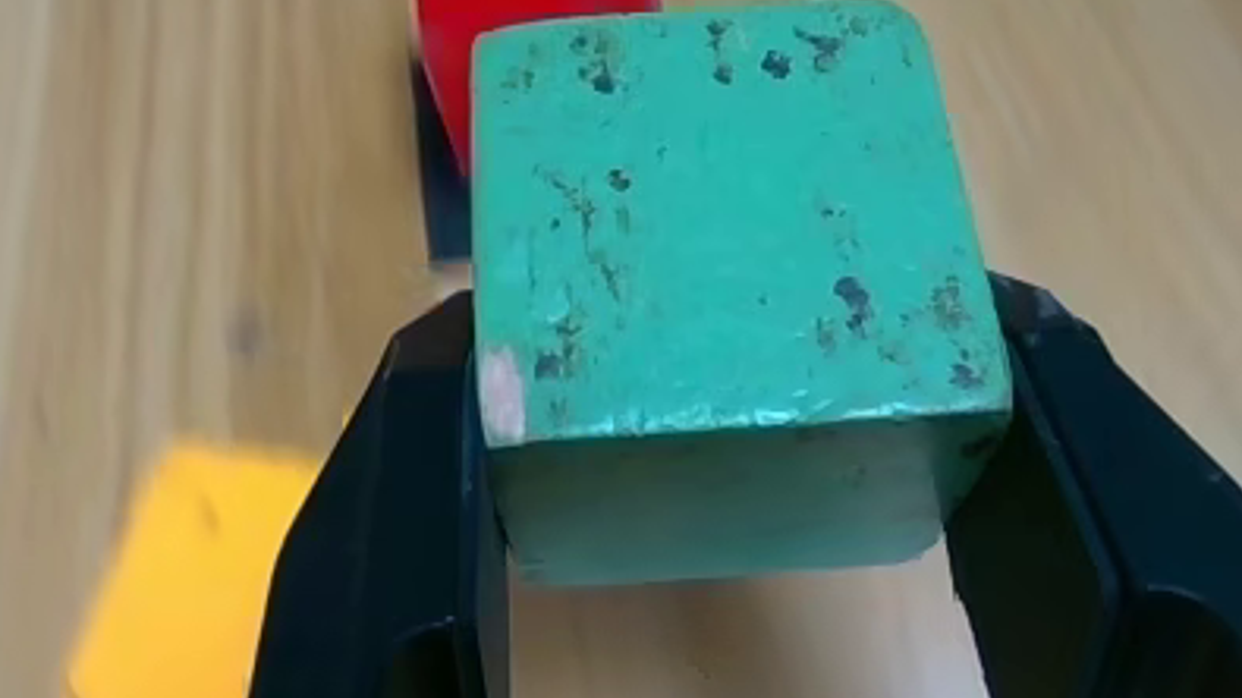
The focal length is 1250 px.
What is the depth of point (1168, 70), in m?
0.226
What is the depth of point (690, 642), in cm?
18.1
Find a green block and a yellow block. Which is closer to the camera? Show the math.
Green block: pixel (743, 372), depth ≈ 9.4 cm
Yellow block: pixel (171, 633), depth ≈ 15.4 cm
Depths: 9.4 < 15.4
Answer: green block
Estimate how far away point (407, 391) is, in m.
0.102
